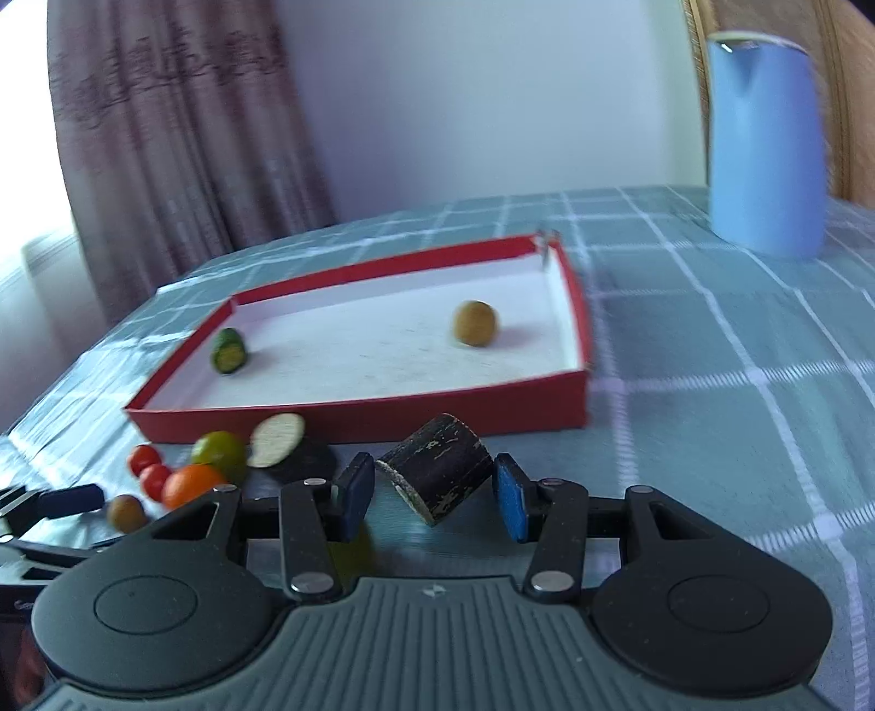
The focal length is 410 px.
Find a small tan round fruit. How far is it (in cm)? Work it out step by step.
Pixel: (475, 324)
Endpoints: (475, 301), (475, 346)
Size in the image = 346 - 301 = 45 px
Physical size ≈ 2.9 cm
Depth = focal length * physical size / size in the image = 410 * 2.9 / 45 = 26.4 cm
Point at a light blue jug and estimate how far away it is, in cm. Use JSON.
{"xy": [748, 215], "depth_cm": 29.8}
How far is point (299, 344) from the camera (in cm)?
32.4
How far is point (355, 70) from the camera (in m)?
1.026
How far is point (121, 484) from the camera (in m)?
0.223
